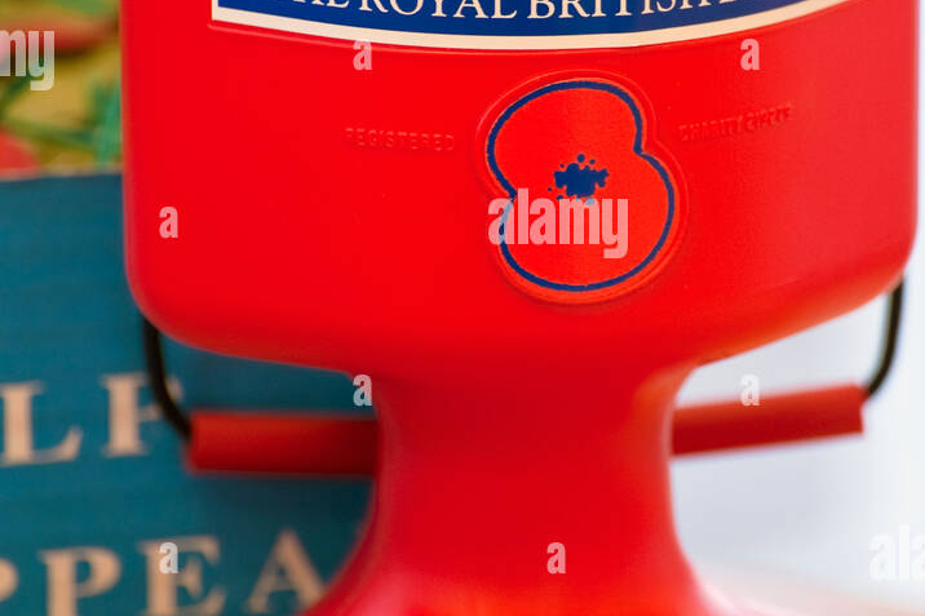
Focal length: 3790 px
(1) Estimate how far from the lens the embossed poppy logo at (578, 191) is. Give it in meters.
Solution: Around 0.595 m.
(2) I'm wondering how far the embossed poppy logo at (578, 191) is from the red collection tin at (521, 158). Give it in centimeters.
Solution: Somewhere around 1.0 cm.
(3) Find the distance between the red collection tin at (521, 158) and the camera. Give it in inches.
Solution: Somewhere near 23.4 in.
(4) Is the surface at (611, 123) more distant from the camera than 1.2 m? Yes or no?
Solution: no
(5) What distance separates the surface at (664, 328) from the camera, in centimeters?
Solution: The depth is 60.6 cm.
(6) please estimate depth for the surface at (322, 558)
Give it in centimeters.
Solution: I'd estimate 68.9 cm.
